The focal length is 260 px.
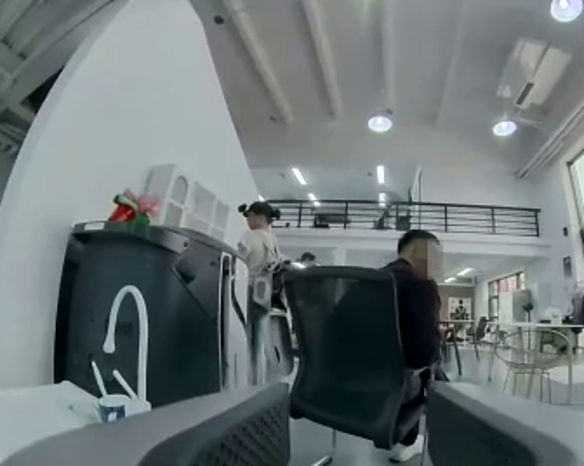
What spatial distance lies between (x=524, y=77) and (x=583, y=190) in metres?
3.221

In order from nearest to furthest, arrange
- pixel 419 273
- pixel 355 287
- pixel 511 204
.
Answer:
pixel 355 287, pixel 419 273, pixel 511 204

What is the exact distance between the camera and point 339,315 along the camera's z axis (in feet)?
2.915

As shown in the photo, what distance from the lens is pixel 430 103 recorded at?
5.941 meters

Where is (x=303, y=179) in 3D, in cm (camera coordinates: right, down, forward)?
(31.5, -161.8, 808.2)

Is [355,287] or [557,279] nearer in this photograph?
[355,287]

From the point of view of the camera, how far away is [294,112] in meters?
7.316

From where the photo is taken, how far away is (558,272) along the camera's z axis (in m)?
4.107

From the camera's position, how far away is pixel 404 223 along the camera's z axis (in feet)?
20.770

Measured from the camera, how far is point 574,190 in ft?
13.151

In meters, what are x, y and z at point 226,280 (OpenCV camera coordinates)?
(-0.277, 0.196, 1.120)

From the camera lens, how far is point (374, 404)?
76.6 centimetres

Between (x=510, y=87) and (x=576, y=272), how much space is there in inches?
171.02

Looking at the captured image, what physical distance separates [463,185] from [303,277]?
689.6 cm

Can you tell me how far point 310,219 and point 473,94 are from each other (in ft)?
18.078

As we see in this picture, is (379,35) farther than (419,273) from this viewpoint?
Yes

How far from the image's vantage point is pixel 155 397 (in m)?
0.778

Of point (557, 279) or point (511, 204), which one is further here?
point (511, 204)

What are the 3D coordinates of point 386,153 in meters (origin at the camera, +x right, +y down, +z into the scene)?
(2.497, -2.224, 6.771)

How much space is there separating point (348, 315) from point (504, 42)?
636.5 centimetres

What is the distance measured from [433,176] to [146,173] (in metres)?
6.528

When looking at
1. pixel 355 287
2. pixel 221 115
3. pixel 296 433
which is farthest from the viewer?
pixel 221 115

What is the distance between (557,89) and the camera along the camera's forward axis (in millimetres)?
3607
